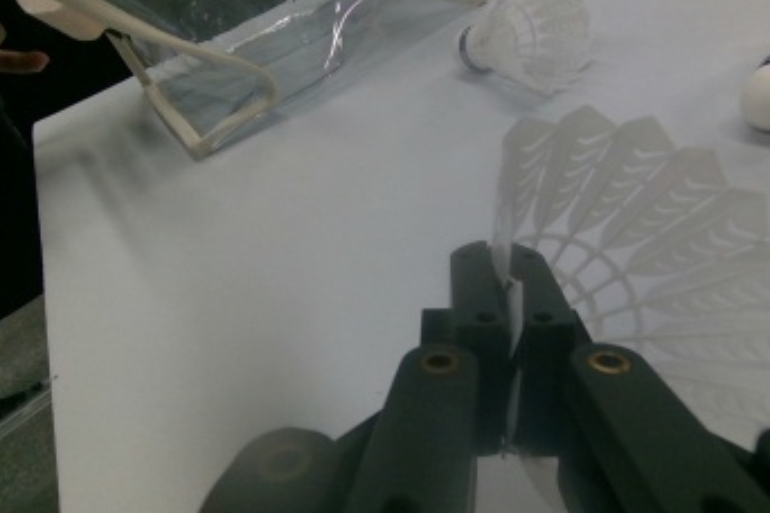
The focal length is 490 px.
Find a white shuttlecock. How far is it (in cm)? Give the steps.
Location: (525, 43)
Edges: (460, 38), (588, 38)
Apparent span = 588 − 460 = 128 px
Actual span ≈ 7.2 cm
Distance = focal length × actual span / apparent span = 490 × 7.2 / 128 = 27.6 cm
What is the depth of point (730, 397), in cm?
10.9
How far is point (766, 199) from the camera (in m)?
0.171
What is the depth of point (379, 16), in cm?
42.3
